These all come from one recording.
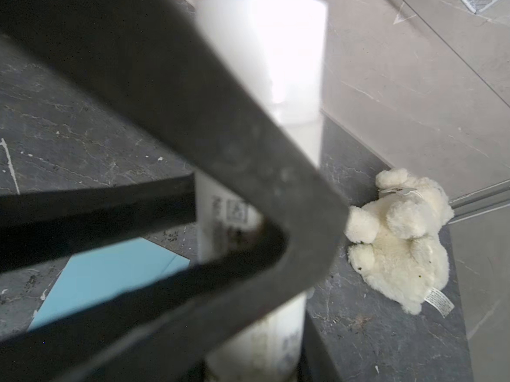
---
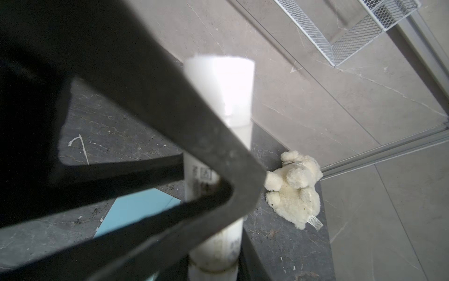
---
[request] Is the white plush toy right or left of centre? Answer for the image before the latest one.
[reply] right
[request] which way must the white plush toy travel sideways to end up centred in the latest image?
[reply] left
